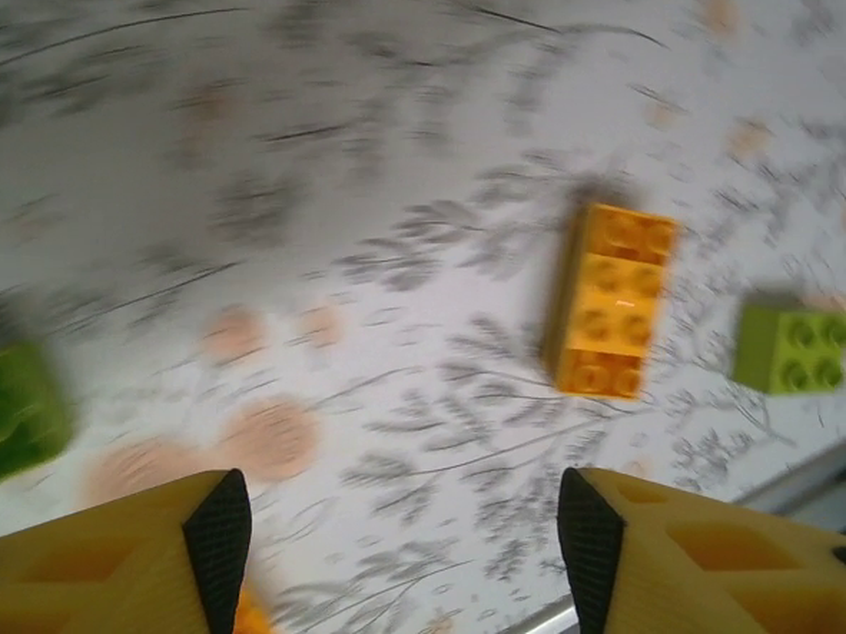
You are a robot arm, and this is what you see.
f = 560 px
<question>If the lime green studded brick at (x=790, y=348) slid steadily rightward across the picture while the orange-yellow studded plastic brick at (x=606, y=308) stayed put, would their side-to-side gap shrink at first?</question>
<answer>No.</answer>
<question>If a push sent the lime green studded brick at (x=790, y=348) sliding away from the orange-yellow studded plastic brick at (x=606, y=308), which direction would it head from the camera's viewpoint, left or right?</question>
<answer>Right.</answer>
